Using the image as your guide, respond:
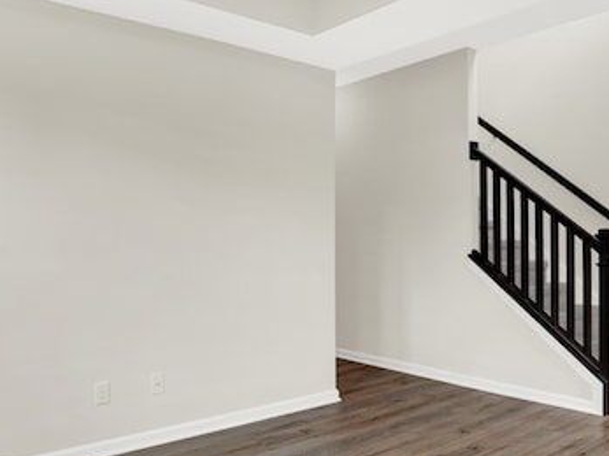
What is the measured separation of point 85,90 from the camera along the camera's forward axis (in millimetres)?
3162

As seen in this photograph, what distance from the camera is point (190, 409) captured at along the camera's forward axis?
137 inches

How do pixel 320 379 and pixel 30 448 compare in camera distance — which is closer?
pixel 30 448

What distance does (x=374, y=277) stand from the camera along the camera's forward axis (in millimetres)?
5196

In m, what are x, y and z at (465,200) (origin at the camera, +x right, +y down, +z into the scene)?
(1.27, -0.21, 4.42)

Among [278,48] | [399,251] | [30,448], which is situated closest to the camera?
[30,448]

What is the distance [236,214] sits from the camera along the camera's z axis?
3697 mm

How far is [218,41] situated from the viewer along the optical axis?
3.62m

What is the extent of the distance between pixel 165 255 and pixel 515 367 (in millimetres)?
2519

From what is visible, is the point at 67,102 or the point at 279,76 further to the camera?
the point at 279,76

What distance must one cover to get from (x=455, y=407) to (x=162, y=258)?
7.01ft

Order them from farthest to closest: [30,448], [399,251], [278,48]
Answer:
[399,251] → [278,48] → [30,448]

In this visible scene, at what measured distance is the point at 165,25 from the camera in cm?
338

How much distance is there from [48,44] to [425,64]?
113 inches

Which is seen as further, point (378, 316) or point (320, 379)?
point (378, 316)

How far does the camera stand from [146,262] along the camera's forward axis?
333 centimetres

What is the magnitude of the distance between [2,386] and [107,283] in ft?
2.20

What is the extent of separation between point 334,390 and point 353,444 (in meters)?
0.94

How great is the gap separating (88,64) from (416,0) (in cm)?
175

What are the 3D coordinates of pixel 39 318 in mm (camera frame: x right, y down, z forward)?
(-1297, 448, 3007)

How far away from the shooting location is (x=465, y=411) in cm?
371

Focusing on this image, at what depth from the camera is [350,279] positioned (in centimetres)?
546

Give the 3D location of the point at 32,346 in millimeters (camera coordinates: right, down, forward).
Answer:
(-1321, 583, 2987)
